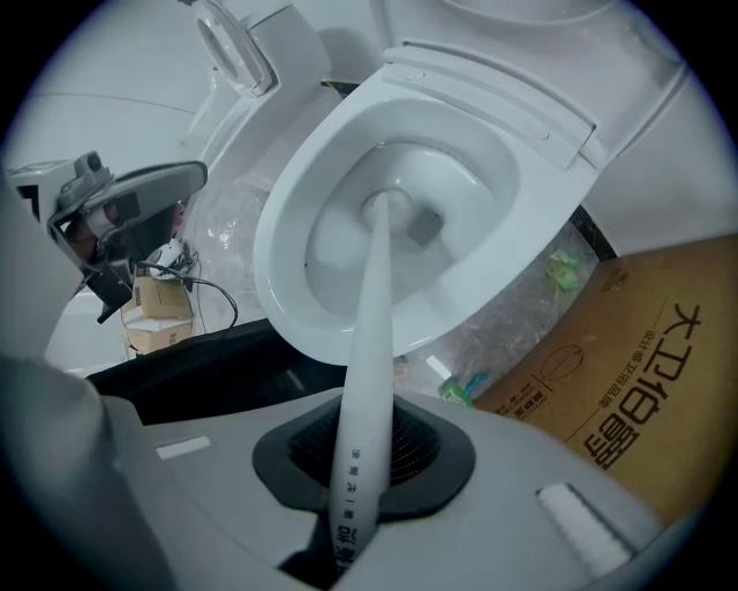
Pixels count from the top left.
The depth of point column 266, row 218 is 9.6 inches.
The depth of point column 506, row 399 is 15.5 inches.
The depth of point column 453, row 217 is 13.6 inches.
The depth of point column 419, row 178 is 12.8 inches.
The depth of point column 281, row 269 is 10.1 inches.
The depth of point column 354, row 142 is 9.1 inches.
